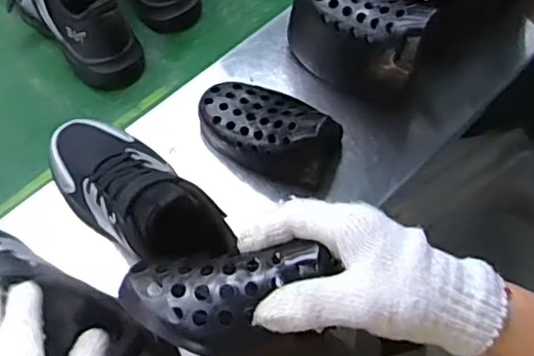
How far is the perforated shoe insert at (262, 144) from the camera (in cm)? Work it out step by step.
Edges: (198, 104), (339, 163)
Real size ≈ 14.4 cm
Apparent size = √((339 - 198)² + (163 - 104)²) = 153 px
Focal length ≈ 580 px
Distance = focal length · real size / apparent size = 580 · 14.4 / 153 = 54.6 cm
